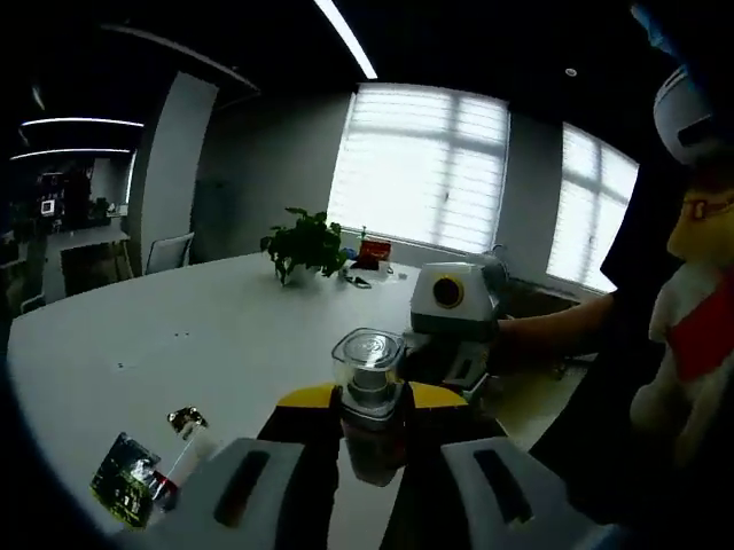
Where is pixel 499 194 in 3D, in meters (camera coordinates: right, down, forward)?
(1.286, -0.812, 2.128)

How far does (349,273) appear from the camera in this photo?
4.686ft

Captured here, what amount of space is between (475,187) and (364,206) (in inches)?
46.73

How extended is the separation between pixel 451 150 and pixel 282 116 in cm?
214.1

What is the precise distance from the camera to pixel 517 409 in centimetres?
137.3

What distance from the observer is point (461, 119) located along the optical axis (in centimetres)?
205.0

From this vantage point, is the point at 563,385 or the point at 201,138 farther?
the point at 201,138

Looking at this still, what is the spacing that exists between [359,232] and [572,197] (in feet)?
7.983

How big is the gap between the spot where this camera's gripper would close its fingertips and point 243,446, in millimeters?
80

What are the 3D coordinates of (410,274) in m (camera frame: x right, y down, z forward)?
(0.262, 0.001, 1.693)

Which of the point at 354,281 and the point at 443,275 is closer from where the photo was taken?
the point at 443,275

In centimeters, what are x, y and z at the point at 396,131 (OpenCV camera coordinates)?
(25.2, -153.2, 227.1)

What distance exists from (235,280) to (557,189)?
2.863 metres

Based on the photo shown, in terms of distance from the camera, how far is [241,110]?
2620mm

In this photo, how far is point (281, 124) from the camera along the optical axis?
251.6 centimetres

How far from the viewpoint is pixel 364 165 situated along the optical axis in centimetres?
243.3

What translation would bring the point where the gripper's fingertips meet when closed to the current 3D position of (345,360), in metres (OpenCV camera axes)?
(-0.008, -0.016, -0.031)

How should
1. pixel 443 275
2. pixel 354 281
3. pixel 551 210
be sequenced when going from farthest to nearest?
pixel 551 210 → pixel 354 281 → pixel 443 275

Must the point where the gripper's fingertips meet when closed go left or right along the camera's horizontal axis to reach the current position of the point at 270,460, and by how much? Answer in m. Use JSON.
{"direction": "left", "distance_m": 0.028}

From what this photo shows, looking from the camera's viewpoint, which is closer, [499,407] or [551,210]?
[499,407]

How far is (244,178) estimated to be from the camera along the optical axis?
107.67 inches

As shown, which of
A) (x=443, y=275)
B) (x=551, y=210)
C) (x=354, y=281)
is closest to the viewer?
(x=443, y=275)

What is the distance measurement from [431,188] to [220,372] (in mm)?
2369

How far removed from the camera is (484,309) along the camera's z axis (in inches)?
6.96

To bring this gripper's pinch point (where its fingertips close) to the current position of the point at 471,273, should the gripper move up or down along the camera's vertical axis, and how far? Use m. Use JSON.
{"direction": "up", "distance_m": 0.051}

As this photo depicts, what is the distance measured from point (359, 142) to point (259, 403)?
264.0 centimetres

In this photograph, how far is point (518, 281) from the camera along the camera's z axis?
2160 millimetres
